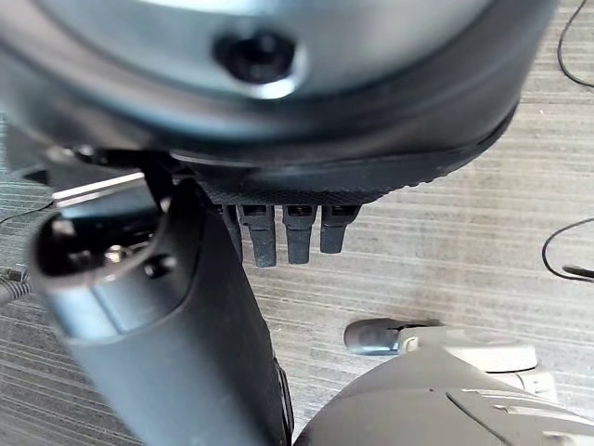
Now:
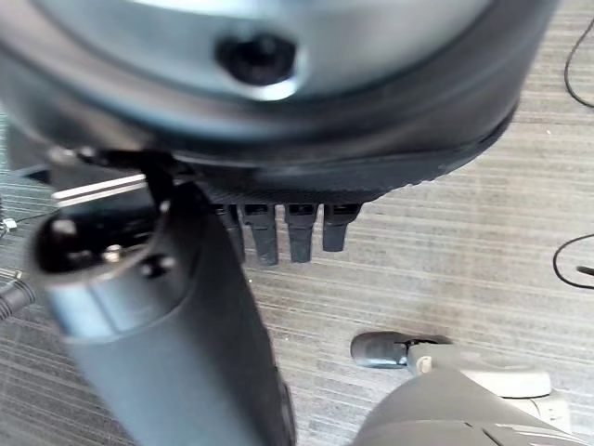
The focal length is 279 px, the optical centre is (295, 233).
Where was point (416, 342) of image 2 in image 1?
[408, 327]
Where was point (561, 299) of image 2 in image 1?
[555, 281]
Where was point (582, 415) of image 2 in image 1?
[576, 396]
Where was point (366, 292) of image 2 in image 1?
[358, 279]
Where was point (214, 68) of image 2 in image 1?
moved
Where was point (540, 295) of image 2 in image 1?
[533, 277]
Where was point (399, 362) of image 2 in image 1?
[392, 348]
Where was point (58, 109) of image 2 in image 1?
on the gripper
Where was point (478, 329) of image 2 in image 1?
[471, 313]
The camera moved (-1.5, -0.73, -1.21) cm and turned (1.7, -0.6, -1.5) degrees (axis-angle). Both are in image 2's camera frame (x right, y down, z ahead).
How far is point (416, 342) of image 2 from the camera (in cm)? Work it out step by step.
In image 1: (408, 327)
Lens distortion: small
Corrected for the turn = (408, 327) rotated by (-1.7, 0.6, 1.5) degrees = (410, 340)
Shift in x = 410 - 416 = -6 px, too small to triangulate
Estimated depth ≈ 59.2 cm
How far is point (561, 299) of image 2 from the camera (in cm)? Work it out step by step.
In image 1: (555, 281)
Lens distortion: small
Corrected for the turn = (555, 281) rotated by (-1.7, 0.6, 1.5) degrees = (561, 297)
Shift in y = 297 - 299 = -2 px, too small to triangulate
Estimated depth ≈ 55.2 cm
